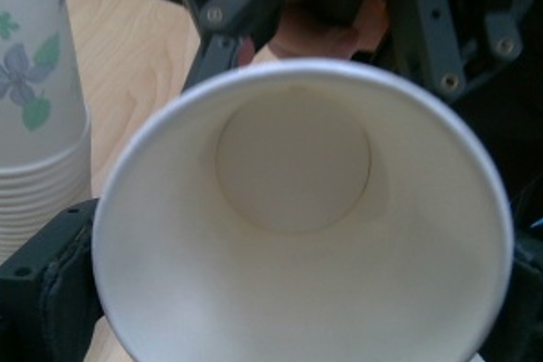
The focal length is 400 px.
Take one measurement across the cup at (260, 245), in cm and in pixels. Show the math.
True size ≈ 7.1 cm
Edge pixels: (93, 245), (511, 245)
Apparent size = 511 − 93 = 418 px
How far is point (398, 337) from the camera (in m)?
0.08
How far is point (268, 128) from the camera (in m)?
0.12
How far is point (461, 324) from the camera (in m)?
0.07
